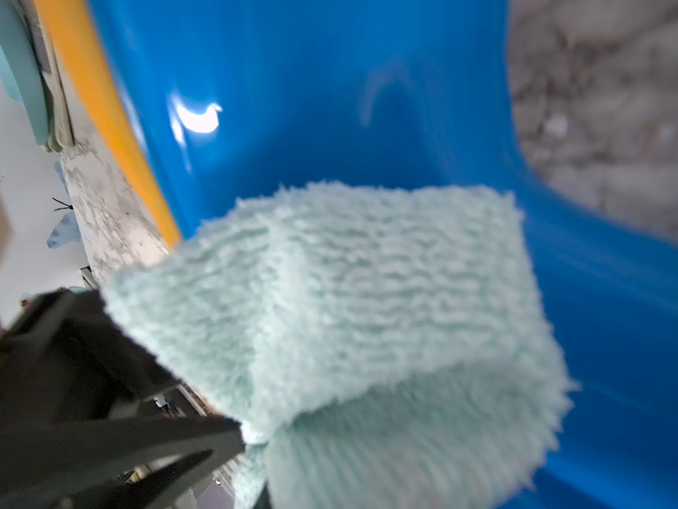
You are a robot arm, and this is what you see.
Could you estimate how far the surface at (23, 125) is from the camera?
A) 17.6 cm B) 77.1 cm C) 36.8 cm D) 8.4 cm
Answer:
C
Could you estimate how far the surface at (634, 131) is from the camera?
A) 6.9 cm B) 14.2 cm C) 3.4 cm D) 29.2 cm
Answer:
A
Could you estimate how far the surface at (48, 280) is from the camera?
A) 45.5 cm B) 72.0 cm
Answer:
A
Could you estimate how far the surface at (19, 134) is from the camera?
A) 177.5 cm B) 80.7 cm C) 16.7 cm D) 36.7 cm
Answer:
D
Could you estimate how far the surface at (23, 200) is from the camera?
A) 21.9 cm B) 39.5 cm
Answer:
B
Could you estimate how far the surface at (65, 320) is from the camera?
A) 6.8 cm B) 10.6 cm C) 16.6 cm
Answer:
B
